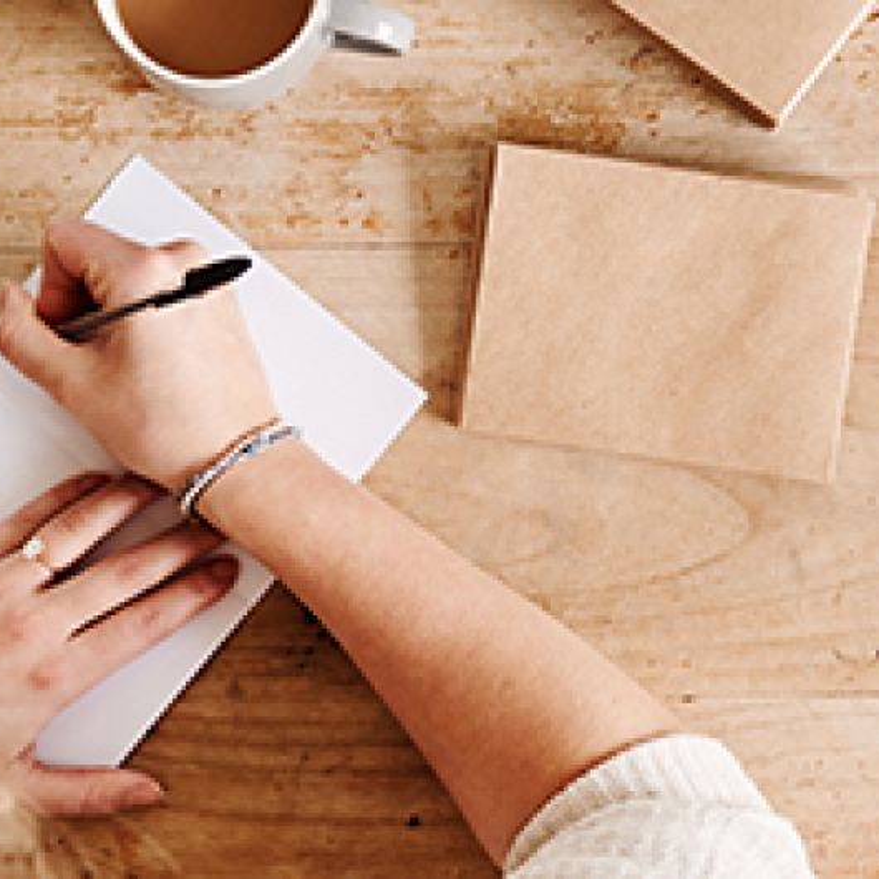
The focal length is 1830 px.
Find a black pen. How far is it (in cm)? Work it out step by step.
Location: (160, 301)
Opposite edges: (60, 335), (249, 262)
Size in pixels = sqrt((249 - 60)^2 + (335 - 262)^2) = 203 px
Physical size ≈ 8.3 cm
Distance = focal length * physical size / size in pixels = 1830 * 8.3 / 203 = 74.8 cm
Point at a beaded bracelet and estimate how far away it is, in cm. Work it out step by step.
Location: (233, 460)
Opposite edges: (181, 503), (286, 423)
Size in pixels = sqrt((286 - 181)^2 + (503 - 423)^2) = 132 px
Physical size ≈ 5.5 cm
Distance = focal length * physical size / size in pixels = 1830 * 5.5 / 132 = 76.2 cm
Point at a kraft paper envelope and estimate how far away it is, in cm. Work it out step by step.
Location: (665, 312)
Opposite edges: (476, 282), (851, 342)
Size in pixels = sqrt((851 - 476)^2 + (342 - 282)^2) = 380 px
Physical size ≈ 16.2 cm
Distance = focal length * physical size / size in pixels = 1830 * 16.2 / 380 = 78.0 cm
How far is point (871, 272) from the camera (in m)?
0.798
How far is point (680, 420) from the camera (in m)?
0.782
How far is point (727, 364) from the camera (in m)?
0.782
